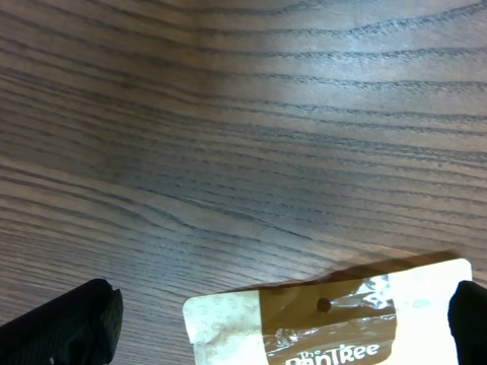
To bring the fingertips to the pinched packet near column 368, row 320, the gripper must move 5.1 centimeters right, 6.8 centimeters down and 5.2 centimeters forward.
